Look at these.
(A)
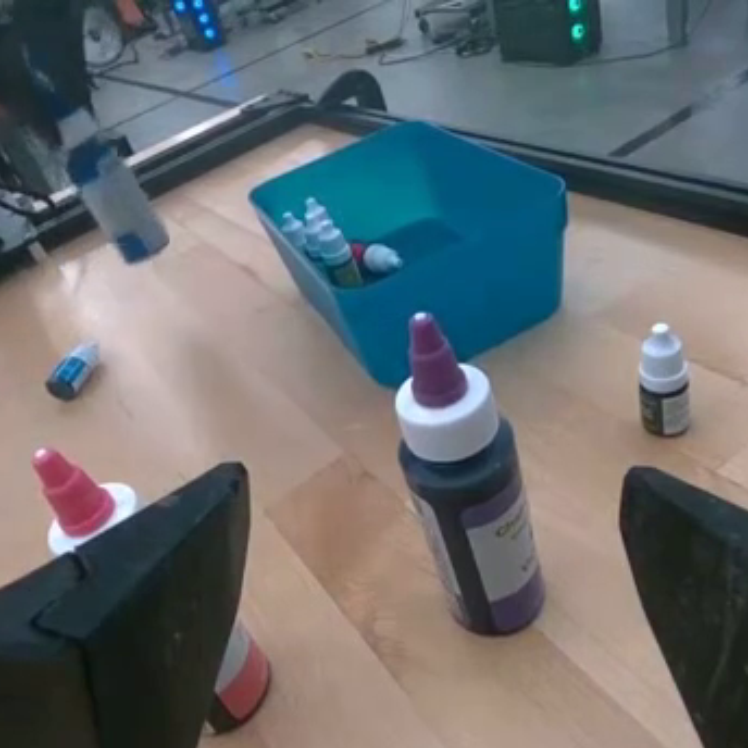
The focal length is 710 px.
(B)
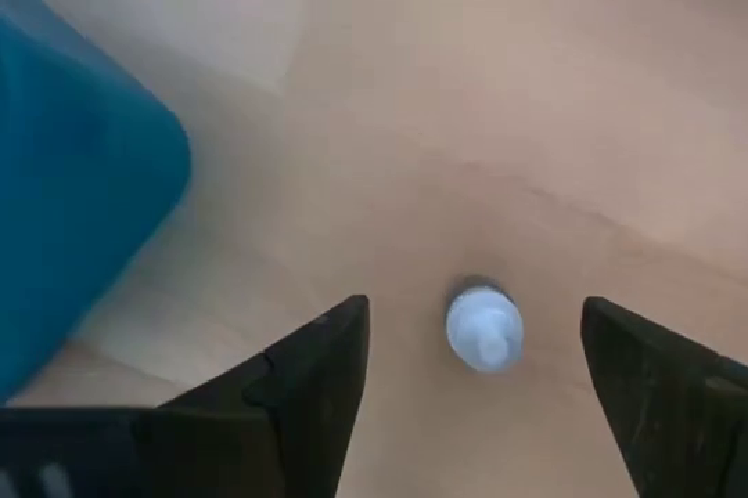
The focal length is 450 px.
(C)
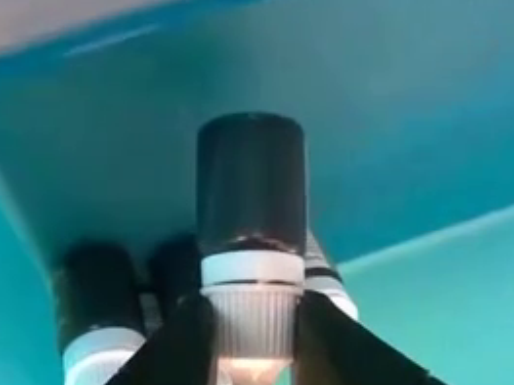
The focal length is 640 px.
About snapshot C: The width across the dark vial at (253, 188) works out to 1.9 cm.
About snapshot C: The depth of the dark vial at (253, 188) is 10.7 cm.
